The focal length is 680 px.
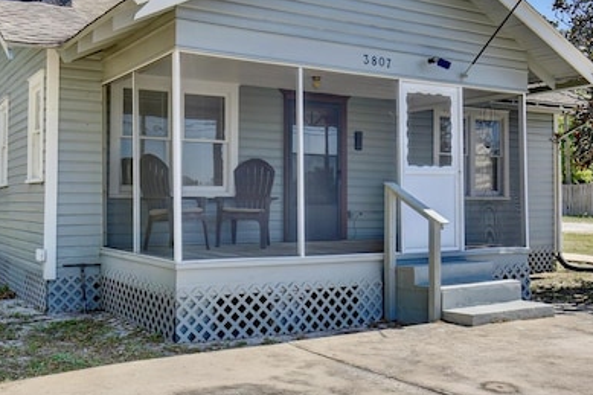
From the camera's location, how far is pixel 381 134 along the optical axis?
10901 millimetres

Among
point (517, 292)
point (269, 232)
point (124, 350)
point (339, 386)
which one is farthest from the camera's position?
point (269, 232)

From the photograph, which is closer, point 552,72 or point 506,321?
point 506,321

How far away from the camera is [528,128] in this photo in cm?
1262

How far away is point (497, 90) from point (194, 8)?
14.4ft

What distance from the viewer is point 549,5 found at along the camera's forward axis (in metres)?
10.9

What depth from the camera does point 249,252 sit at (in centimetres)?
818

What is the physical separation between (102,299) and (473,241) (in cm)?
539

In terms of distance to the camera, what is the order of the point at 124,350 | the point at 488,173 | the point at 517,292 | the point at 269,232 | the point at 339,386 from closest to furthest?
the point at 339,386 → the point at 124,350 → the point at 517,292 → the point at 269,232 → the point at 488,173

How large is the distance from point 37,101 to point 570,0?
7996mm

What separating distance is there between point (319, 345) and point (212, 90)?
14.0 ft

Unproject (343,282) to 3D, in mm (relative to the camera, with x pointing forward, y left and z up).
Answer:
(7544, -515, -930)

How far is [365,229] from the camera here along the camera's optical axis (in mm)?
10805

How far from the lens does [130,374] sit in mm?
5267

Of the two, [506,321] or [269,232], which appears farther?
[269,232]

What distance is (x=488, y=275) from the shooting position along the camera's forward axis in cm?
821

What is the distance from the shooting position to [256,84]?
952 centimetres

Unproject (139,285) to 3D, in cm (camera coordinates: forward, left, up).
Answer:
(732, 168, -94)

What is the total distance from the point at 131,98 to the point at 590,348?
558 cm

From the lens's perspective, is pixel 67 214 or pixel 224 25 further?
pixel 67 214

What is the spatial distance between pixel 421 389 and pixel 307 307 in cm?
255

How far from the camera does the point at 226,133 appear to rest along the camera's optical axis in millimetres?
9336

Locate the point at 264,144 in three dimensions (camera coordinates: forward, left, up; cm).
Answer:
(977, 46, 77)
